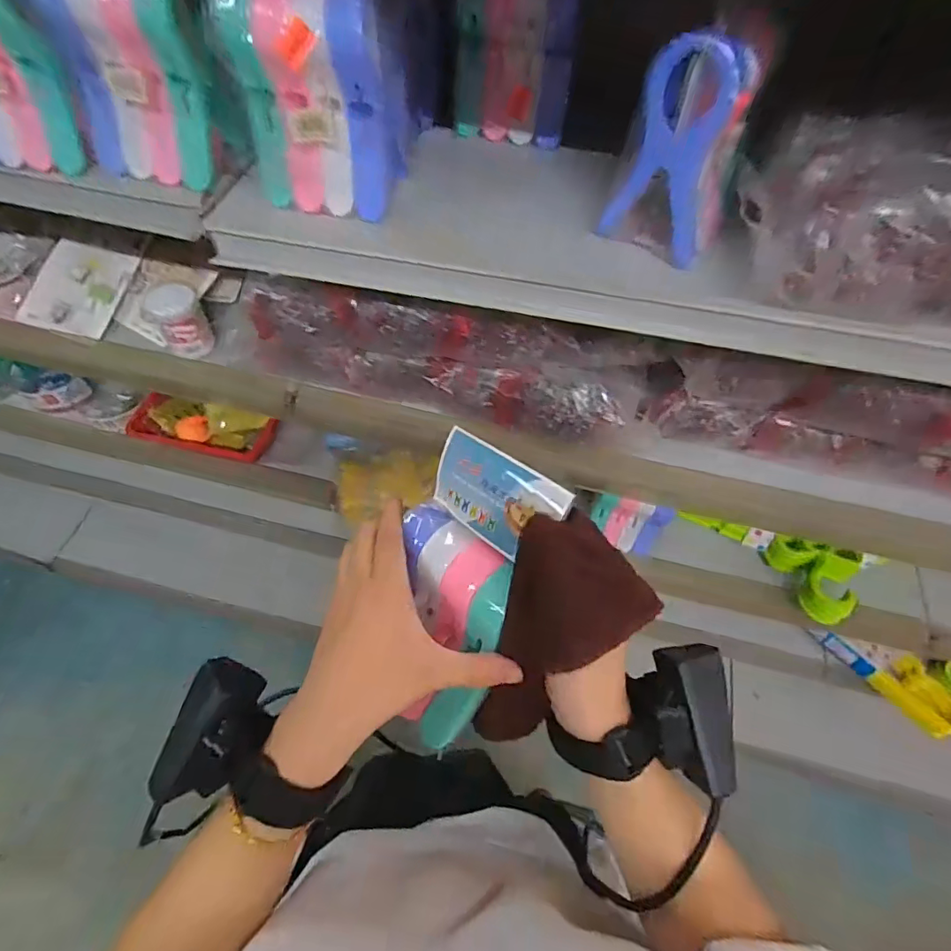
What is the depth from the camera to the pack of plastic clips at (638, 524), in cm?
75.0
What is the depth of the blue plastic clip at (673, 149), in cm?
33.5
